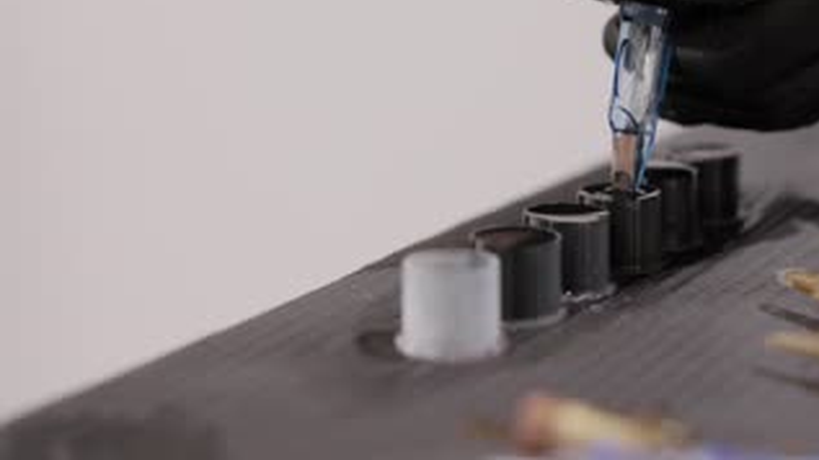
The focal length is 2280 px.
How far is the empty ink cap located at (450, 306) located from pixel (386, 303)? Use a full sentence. Measured point to point, the empty ink cap located at (450, 306) and pixel (386, 303) are 2.6 cm apart.
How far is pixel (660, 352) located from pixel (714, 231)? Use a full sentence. Measured point to point, pixel (660, 352) and pixel (714, 231) are 6.2 cm apart.
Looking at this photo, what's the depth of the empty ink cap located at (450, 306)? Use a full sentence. The z-distance from the camera to the empty ink cap located at (450, 306) is 28.5 cm.
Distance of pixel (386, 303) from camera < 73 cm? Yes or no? yes
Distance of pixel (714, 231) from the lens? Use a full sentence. From where the picture was taken, pixel (714, 231) is about 35.3 cm away.
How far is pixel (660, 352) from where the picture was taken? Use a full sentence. The scene depth at pixel (660, 352) is 29.3 cm.
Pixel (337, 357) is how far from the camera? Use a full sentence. Measured from the camera, pixel (337, 357) is 28.7 cm away.
